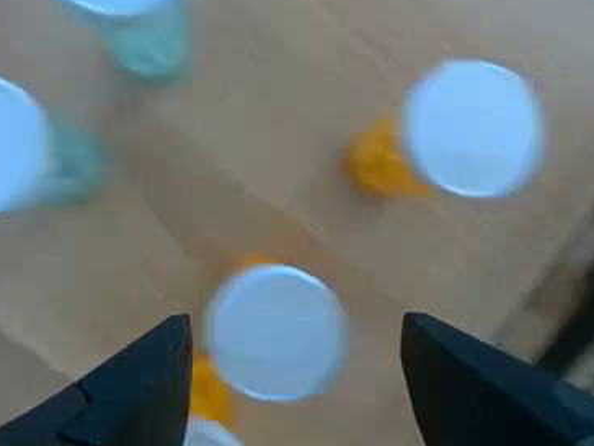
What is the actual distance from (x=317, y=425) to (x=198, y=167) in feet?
0.29

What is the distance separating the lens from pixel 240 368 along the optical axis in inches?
3.94

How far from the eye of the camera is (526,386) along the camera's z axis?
2.95 inches

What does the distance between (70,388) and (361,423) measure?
0.398 feet

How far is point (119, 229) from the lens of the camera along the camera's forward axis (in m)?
0.16

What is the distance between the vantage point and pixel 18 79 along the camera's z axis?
149 millimetres

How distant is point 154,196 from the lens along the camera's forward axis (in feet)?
0.51

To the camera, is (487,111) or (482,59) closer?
(487,111)

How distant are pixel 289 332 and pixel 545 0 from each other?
0.14 metres

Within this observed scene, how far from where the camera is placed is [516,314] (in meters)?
0.18

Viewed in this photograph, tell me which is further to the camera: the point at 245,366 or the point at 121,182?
the point at 121,182

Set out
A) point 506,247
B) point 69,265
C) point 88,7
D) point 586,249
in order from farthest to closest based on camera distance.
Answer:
1. point 586,249
2. point 506,247
3. point 69,265
4. point 88,7

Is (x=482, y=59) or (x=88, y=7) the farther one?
(x=482, y=59)

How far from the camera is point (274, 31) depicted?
160mm

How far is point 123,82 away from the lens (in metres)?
0.15

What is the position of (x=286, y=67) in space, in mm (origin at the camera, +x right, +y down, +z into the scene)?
(-4, -46, 161)

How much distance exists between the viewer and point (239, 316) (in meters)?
0.10

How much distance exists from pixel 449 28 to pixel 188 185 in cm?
9.3

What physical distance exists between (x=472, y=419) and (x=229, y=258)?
96mm

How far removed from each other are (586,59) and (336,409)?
13.6cm

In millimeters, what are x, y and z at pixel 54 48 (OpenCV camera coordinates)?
(-71, -51, 150)

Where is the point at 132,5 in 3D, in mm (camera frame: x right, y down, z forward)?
(-30, -39, 95)

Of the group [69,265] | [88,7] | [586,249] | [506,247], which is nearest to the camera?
[88,7]
